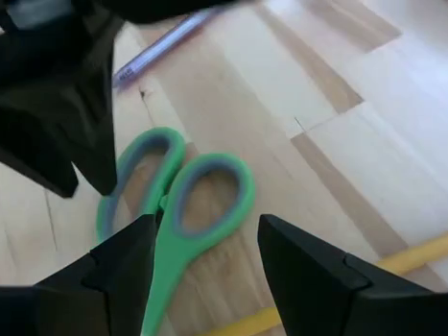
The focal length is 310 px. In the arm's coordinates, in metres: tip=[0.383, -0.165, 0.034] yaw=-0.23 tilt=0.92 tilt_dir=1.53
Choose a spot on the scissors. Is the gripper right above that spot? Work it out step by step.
Scissors: pixel (181, 245)
Where the gripper would land: (222, 259)
Gap right in the image ≈ -0.018 m
Gap up in the image ≈ 0.006 m
Image right, in the arm's axes = (cos(yaw), sin(yaw)) = (cos(-0.23), sin(-0.23)) = (0.974, -0.228)
Image up, in the arm's axes = (-sin(yaw), cos(yaw)) = (0.228, 0.974)
Move = gap right * image right + gap up * image up = -0.018 * (0.974, -0.228) + 0.006 * (0.228, 0.974) = (-0.016, 0.010) m
Goal = tip + move = (0.383, -0.165) + (-0.016, 0.010) = (0.367, -0.155) m
Distance to move = sqrt((-0.016)^2 + 0.010^2) = 0.019 m
Lined up (within 0.02 m)? 0.019 < 0.02, so yes
